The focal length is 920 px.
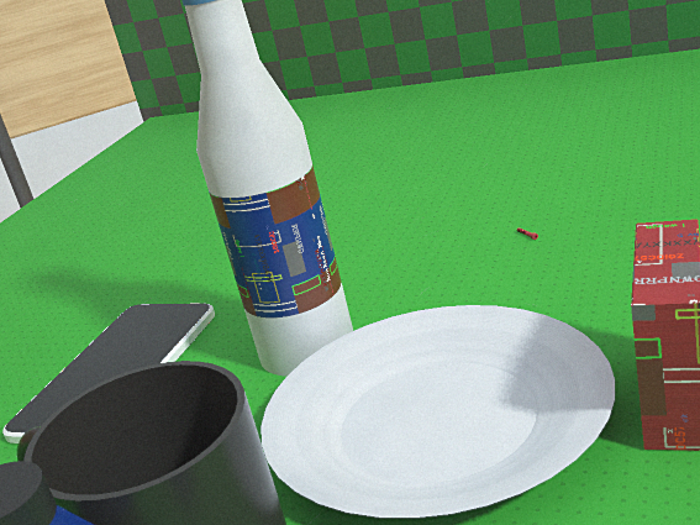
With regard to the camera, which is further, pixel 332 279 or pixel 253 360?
pixel 253 360

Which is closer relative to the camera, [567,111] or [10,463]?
[10,463]

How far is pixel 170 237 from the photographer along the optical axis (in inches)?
30.68

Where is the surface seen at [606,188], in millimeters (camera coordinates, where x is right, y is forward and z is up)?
(189, 679, 54)

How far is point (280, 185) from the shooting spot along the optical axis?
488mm

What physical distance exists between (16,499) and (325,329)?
26.8 cm

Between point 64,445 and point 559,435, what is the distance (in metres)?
0.218

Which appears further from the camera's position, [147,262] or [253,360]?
[147,262]

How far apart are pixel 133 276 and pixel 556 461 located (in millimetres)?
423

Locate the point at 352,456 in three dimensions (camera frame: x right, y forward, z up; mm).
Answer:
(1, 450, -95)

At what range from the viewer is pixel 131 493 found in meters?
0.322

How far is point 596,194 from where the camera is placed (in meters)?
0.673

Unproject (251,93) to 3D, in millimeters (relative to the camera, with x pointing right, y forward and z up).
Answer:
(-51, 475, 88)

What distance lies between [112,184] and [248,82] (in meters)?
0.515

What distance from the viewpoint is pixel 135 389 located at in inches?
15.84

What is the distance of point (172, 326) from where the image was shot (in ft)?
1.999

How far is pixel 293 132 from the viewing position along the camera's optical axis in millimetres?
488

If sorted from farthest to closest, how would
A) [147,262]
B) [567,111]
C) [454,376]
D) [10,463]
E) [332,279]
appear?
[567,111]
[147,262]
[332,279]
[454,376]
[10,463]

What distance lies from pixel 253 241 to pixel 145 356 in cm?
13.3

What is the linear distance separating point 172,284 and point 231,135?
0.792 ft

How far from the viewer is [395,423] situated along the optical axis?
467 mm

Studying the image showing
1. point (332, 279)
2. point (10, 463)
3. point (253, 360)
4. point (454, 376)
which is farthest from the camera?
point (253, 360)

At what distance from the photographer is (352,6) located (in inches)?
40.32
